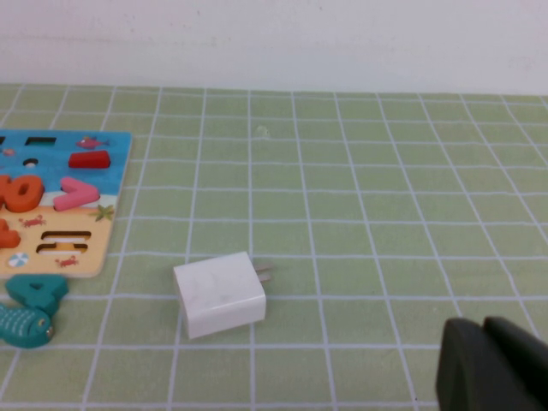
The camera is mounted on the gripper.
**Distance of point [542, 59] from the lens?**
approx. 58.0 cm

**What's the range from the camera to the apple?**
I don't see any apple in this image.

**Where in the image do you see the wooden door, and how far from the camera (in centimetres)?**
I don't see a wooden door.

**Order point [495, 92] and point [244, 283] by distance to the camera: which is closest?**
point [244, 283]

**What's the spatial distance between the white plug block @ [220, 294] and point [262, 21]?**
approx. 31.8 cm

